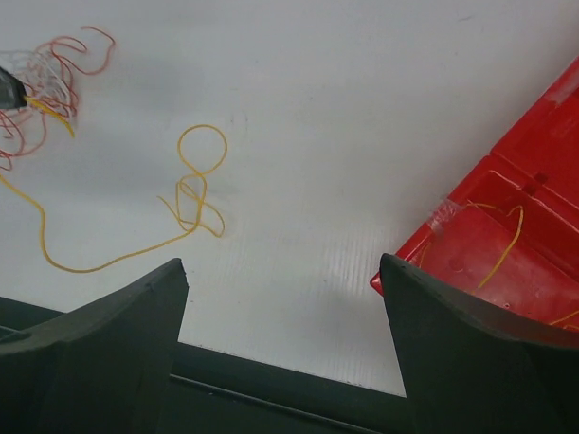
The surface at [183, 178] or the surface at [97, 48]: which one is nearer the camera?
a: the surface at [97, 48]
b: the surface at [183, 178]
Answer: b
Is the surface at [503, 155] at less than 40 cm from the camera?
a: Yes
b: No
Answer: a
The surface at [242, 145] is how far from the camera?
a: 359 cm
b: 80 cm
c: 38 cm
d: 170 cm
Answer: c
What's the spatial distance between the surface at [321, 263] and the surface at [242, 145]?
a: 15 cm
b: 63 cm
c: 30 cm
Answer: a
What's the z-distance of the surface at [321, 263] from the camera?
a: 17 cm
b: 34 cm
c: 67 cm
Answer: b
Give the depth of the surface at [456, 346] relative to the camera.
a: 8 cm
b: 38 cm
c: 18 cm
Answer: a
